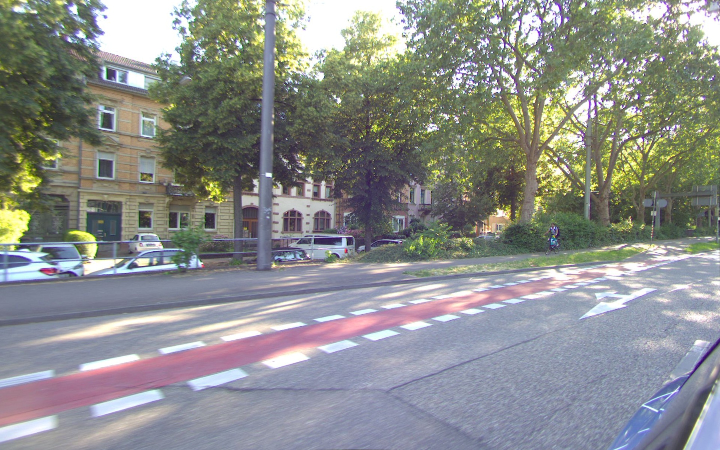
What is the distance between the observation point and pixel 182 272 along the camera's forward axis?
33.2 ft

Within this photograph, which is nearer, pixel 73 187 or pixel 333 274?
pixel 333 274

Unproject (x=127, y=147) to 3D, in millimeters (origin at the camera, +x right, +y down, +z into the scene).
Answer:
(-17288, -5373, 28297)

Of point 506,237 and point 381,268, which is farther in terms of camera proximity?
point 506,237

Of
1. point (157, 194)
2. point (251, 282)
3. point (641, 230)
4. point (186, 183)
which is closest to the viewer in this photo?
point (251, 282)

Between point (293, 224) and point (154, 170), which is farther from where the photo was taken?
point (293, 224)

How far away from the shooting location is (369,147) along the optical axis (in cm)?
2343

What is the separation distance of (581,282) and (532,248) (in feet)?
32.6

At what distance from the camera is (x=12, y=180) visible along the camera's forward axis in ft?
53.4

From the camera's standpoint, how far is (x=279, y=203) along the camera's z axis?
36.7m

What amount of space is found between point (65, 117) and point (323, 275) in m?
13.2

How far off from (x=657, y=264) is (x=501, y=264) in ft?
22.5

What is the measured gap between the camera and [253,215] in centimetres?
3546

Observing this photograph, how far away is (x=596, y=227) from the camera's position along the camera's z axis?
25.0 m

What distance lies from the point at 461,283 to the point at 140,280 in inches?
310

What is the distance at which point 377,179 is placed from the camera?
30414 mm

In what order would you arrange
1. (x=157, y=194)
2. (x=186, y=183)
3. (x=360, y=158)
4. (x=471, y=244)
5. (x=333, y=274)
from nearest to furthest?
(x=333, y=274)
(x=471, y=244)
(x=186, y=183)
(x=360, y=158)
(x=157, y=194)

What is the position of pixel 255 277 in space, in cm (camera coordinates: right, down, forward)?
(-255, 140, 955)

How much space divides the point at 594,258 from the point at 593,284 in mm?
7838

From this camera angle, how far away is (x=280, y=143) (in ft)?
61.9

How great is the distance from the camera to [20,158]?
17209 mm

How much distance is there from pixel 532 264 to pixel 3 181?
22458 millimetres

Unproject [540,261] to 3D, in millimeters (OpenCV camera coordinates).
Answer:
(7346, 1547, 14770)
